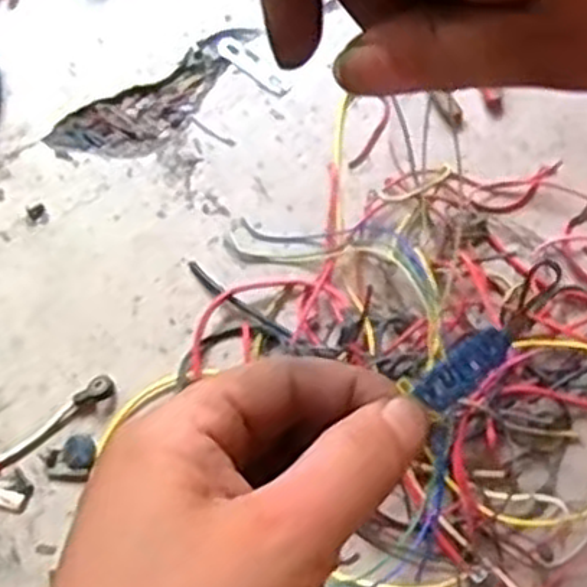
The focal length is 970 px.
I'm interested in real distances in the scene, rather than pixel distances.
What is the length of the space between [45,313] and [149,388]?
0.10 meters

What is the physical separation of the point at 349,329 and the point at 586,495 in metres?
0.20

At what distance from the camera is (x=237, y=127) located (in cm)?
74.2

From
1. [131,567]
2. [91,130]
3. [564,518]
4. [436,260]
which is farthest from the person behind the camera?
[91,130]

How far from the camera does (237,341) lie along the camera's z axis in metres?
0.69

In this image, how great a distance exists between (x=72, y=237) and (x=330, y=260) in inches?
7.51

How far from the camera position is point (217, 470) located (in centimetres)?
23.7

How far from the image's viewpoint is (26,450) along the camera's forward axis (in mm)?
702

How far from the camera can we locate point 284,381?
261 millimetres

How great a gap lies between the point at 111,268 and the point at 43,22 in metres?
0.21

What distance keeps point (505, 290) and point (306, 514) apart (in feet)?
1.57

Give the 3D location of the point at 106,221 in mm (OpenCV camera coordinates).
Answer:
(-136, -53, 730)

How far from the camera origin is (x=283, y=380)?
261 millimetres

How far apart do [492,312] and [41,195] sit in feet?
1.13

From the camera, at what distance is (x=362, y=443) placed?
0.24 meters

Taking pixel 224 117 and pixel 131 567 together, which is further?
pixel 224 117

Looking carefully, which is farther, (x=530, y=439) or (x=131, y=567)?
(x=530, y=439)

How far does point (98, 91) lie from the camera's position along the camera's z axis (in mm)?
759

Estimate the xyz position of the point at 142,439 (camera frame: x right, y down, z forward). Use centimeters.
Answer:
(-3.6, 3.5, 23.6)

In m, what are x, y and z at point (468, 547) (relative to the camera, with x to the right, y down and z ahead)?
(0.117, 0.170, 0.641)

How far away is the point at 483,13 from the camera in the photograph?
0.693 ft

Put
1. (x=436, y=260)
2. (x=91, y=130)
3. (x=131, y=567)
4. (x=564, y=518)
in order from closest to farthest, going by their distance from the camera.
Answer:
(x=131, y=567) < (x=564, y=518) < (x=436, y=260) < (x=91, y=130)

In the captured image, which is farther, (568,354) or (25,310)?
(25,310)
